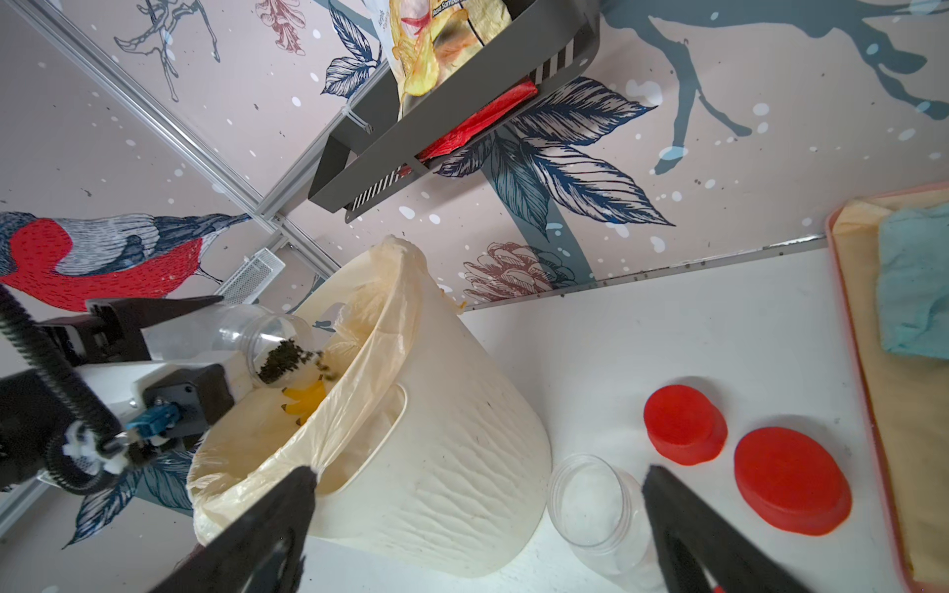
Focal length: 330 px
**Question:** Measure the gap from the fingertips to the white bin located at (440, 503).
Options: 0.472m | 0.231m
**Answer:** 0.231m

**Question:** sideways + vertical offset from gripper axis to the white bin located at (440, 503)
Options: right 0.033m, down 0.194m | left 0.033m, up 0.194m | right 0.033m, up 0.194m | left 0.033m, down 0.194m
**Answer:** left 0.033m, down 0.194m

